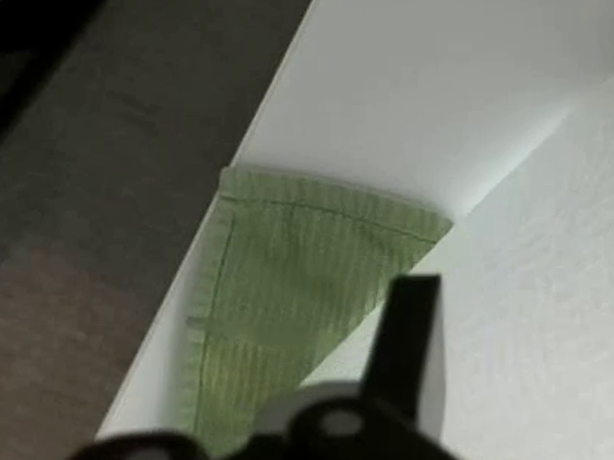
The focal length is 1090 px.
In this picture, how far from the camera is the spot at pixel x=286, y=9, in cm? 126 centimeters
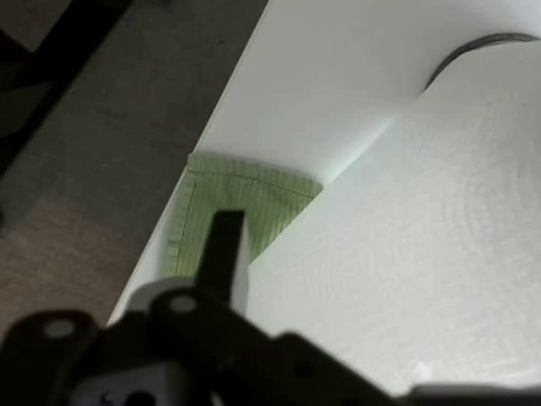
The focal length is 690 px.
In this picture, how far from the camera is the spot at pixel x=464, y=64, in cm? 45 centimeters
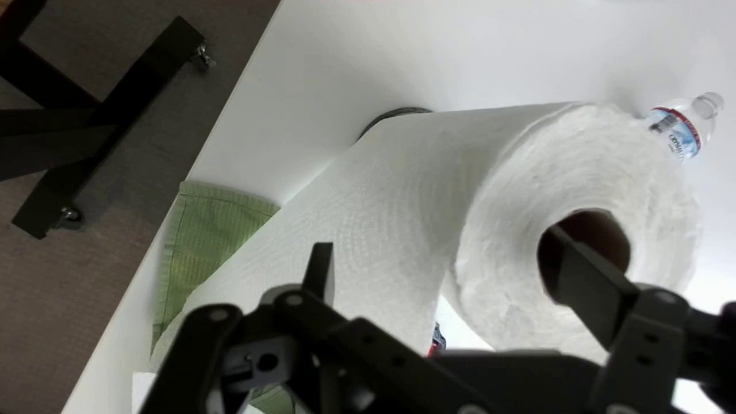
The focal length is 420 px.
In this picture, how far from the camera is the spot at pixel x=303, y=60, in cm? 42 centimeters
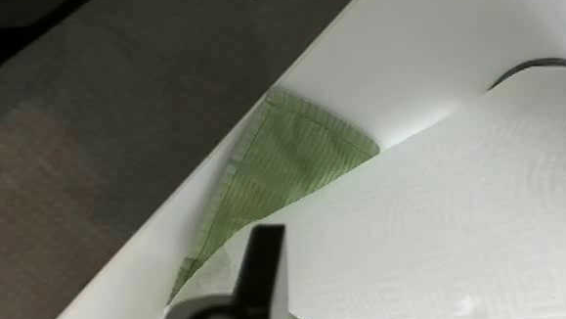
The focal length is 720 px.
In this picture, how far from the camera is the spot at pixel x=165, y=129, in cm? 139 centimeters
